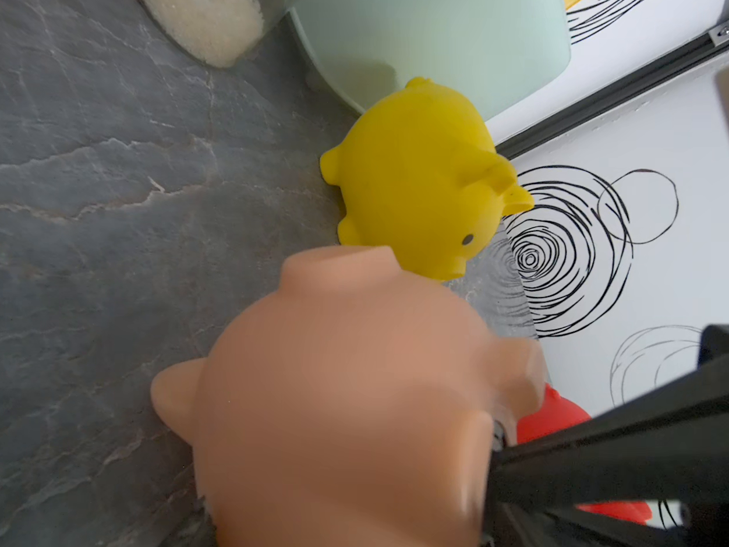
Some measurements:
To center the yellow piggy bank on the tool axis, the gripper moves 0.036 m right and 0.049 m up.
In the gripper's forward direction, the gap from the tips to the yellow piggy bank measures 0.167 m.
